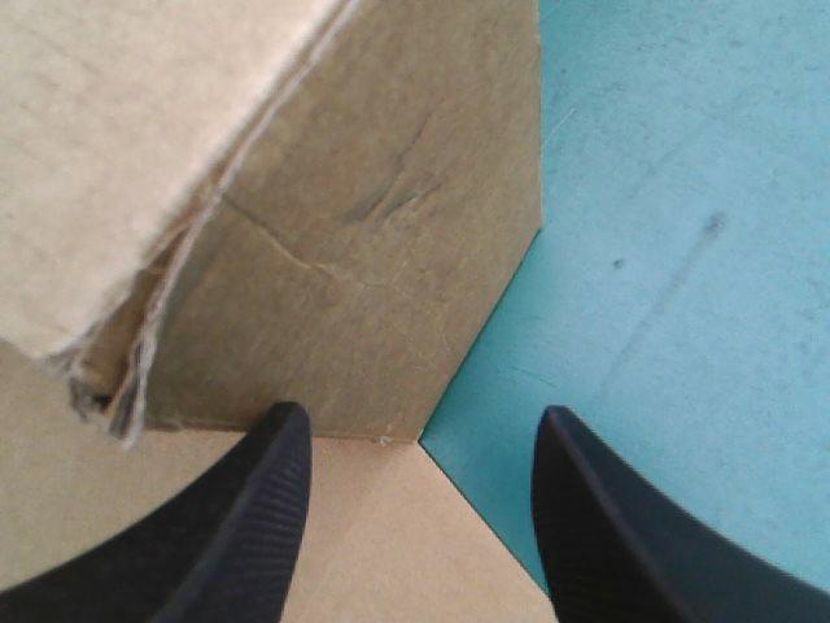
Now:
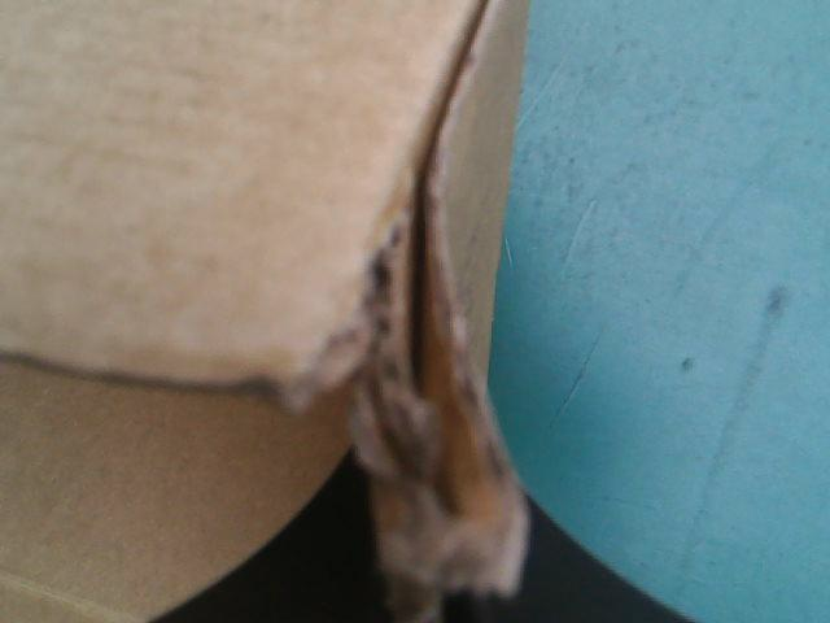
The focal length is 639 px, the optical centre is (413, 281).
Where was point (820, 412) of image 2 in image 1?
[729, 329]
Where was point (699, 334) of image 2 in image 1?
[637, 240]
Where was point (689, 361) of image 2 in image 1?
[620, 261]
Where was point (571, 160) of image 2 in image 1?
[563, 69]
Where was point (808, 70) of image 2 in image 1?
[793, 31]
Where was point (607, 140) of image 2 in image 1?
[599, 59]
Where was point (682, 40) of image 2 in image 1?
out of view
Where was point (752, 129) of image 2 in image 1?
[730, 72]
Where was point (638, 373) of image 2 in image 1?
[573, 264]
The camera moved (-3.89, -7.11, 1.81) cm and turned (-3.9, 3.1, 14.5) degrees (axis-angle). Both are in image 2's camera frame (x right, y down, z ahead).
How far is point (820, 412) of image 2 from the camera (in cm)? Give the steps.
Same point in image 1: (729, 329)
Lens distortion: small
Without the rotation = (729, 329) rotated by (3.9, -3.1, -14.5) degrees = (684, 211)
Shift in y = 211 - 412 = -201 px
Pixels from centre = 211 - 281 = -70 px
Depth = (focal length * move down - pixels from centre * move ahead) / shift = (639 * (-7.11) - (-70) * 1.81) / (-201) = (-4543.29 - (-126.7)) / (-201) = -4416.59 / (-201) = 22.0 cm
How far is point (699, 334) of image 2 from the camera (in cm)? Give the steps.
Same point in image 1: (637, 240)
Lens distortion: small
Without the rotation = (637, 240) rotated by (3.9, -3.1, -14.5) degrees = (579, 147)
Shift in y = 147 - 334 = -187 px
Pixels from centre = 147 - 281 = -134 px
Depth = (focal length * move down - pixels from centre * move ahead) / shift = (639 * (-7.11) - (-134) * 1.81) / (-187) = (-4543.29 - (-242.54)) / (-187) = -4300.75 / (-187) = 23.0 cm
